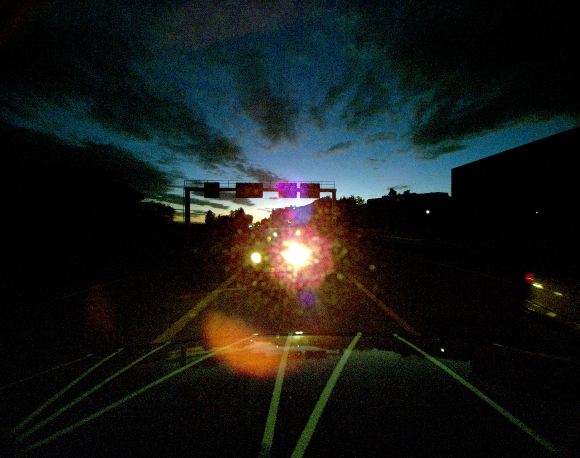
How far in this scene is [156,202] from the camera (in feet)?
85.6

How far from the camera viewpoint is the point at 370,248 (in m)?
13.2

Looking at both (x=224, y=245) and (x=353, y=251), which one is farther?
(x=224, y=245)

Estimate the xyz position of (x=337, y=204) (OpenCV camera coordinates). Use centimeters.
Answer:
(1341, -767, 5839)

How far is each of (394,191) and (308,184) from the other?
140 ft

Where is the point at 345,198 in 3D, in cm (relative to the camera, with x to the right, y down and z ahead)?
(1688, -1008, 6284)

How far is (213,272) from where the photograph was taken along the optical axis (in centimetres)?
787

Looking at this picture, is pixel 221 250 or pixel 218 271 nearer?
pixel 218 271

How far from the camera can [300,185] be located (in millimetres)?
30566

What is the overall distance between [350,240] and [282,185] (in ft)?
50.7

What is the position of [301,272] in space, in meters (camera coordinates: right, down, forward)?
(0.29, 1.12, 5.52)

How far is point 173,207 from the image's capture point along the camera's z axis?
1116 inches

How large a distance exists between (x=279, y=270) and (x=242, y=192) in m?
26.7

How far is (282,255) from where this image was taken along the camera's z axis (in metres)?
5.61

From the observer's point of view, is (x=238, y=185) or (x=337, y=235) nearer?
(x=337, y=235)

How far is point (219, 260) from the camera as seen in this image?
34.9ft

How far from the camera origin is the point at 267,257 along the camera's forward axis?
5.54 m

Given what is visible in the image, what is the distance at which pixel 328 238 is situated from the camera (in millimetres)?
22434

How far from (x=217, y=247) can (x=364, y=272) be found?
1439cm

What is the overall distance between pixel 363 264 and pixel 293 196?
76.5ft

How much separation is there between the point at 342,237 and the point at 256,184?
49.8 feet

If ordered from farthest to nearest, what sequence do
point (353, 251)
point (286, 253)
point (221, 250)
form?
point (221, 250)
point (353, 251)
point (286, 253)

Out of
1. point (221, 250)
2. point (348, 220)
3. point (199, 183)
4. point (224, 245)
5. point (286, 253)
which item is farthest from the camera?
point (348, 220)
